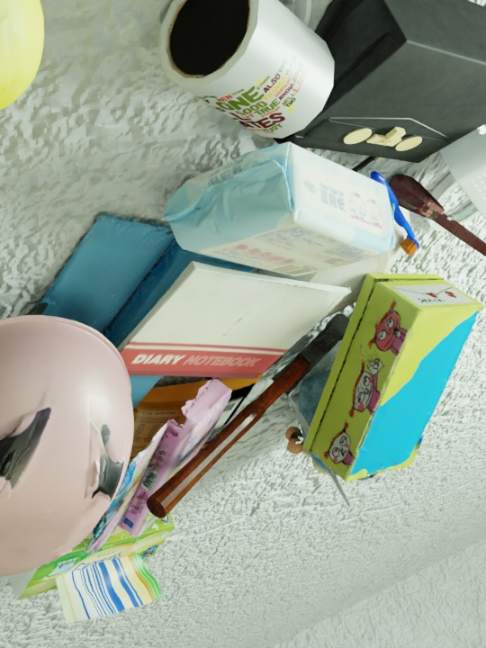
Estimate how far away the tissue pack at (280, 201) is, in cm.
65.8
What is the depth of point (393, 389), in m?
0.860
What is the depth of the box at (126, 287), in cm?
73.4
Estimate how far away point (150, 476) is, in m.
0.854
